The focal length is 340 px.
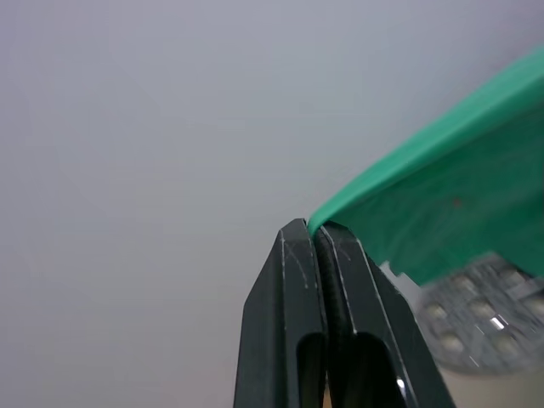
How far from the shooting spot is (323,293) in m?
0.07

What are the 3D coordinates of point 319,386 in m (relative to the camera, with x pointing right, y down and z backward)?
(0.009, 0.034, -0.062)

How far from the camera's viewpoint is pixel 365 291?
65 mm

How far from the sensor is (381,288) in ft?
0.22

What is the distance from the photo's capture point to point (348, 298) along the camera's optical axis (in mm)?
63

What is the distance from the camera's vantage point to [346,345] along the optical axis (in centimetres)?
6.0

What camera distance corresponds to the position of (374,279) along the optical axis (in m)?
0.07

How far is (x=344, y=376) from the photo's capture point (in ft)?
0.20

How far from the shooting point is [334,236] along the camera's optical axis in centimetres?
8.0

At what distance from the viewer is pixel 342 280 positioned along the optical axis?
0.216 ft
